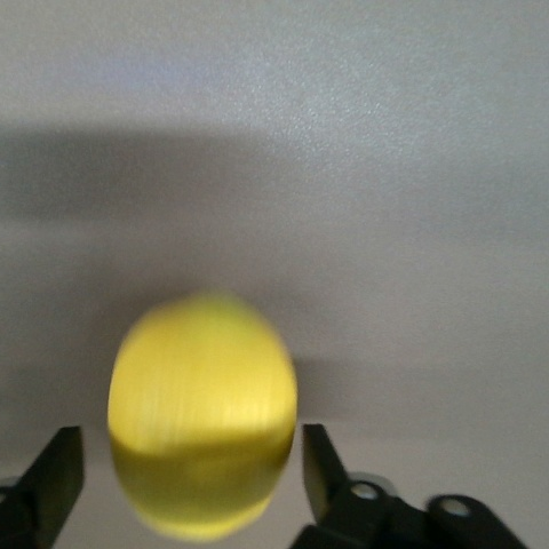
Q1. How far must the end effector travel sideways and vertically to aim directly at the lemon at (203, 429)? Roughly is fine. Spell it out.
A1. Right by one centimetre; up by two centimetres

